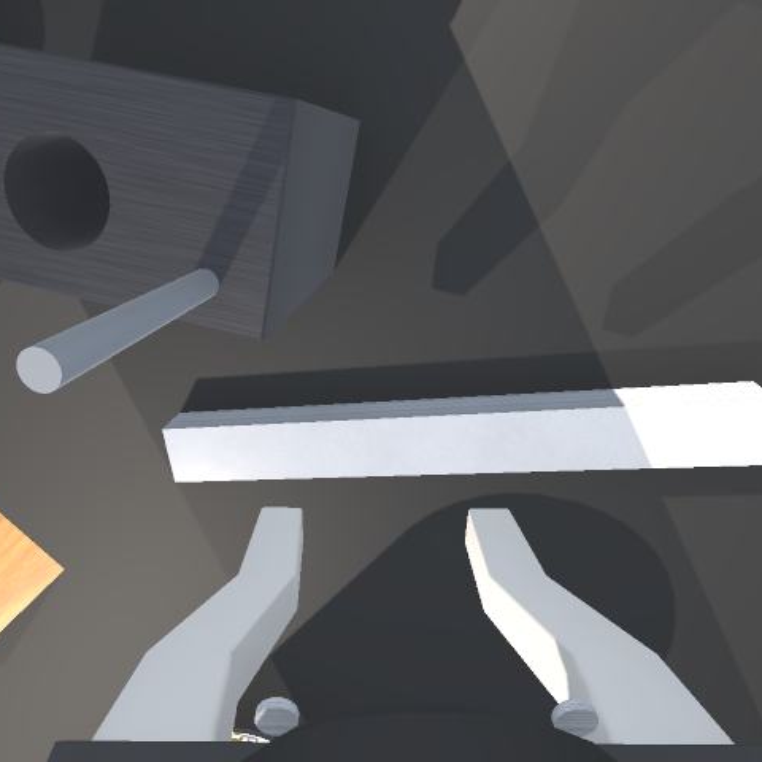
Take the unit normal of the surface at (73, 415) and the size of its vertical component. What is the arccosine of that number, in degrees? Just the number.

0

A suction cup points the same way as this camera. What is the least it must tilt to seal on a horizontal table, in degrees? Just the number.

21

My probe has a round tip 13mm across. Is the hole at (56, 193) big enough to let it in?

Yes.

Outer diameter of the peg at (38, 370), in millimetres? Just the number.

5

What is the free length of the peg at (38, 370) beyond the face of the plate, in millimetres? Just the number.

43

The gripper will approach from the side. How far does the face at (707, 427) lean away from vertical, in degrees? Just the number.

90

